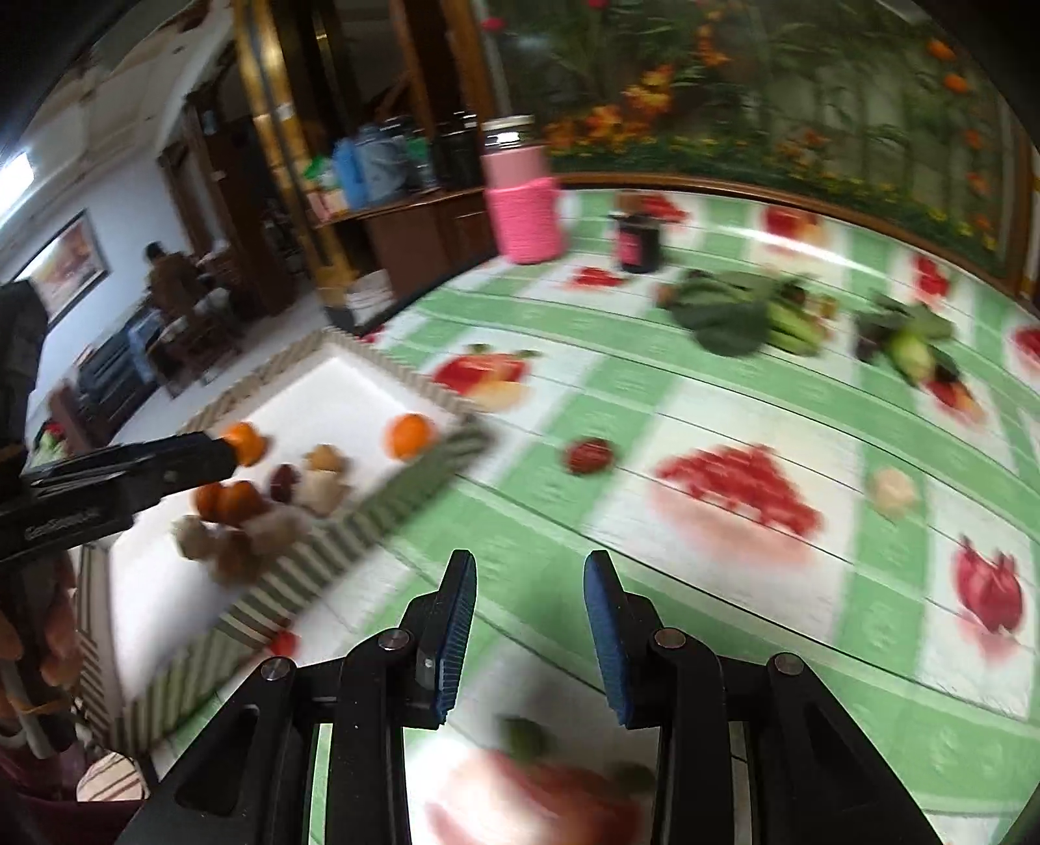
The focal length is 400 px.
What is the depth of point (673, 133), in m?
0.844
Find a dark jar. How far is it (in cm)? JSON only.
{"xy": [639, 241], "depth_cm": 35.9}
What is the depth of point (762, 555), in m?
0.164
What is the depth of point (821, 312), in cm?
29.1
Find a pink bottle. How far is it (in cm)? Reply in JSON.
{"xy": [524, 202], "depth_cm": 38.3}
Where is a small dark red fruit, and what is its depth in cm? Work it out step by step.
Position in the image: (589, 455)
Endpoints: (563, 459), (614, 453)
Span in the image = √((614 − 563)² + (459 − 453)²) = 51 px
Actual span ≈ 2.8 cm
Depth = focal length × actual span / span in the image = 400 × 2.8 / 51 = 22.0 cm
